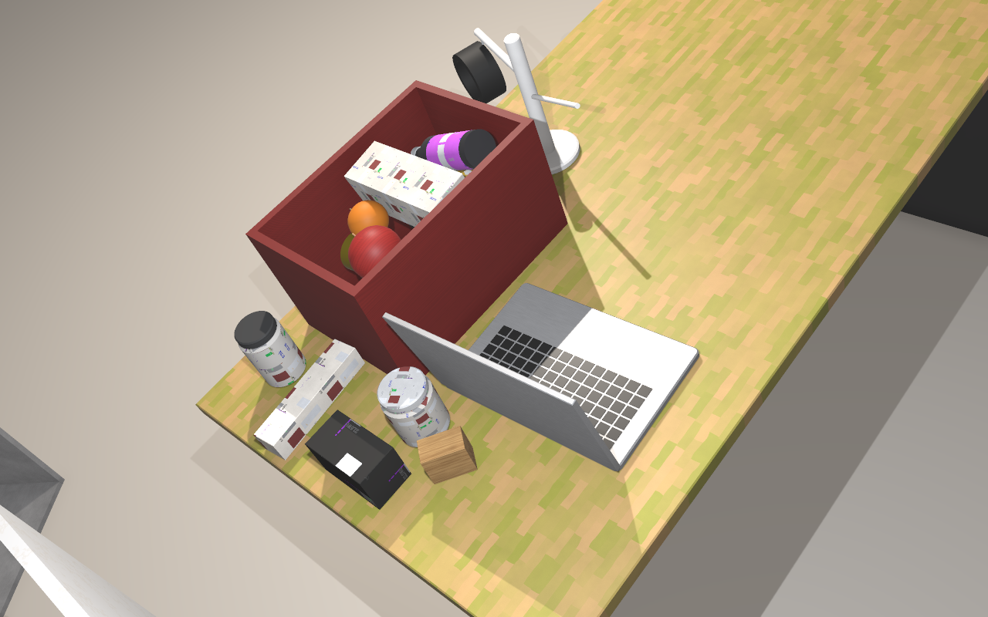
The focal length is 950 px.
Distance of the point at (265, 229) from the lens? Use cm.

142

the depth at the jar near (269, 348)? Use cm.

143

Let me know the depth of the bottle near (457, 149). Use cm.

142

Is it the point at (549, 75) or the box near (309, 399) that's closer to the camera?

box near (309, 399)

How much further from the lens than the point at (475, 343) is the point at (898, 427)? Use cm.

58

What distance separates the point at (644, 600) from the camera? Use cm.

192

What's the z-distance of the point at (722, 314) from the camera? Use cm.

134

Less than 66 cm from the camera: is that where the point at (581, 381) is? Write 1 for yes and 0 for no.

0

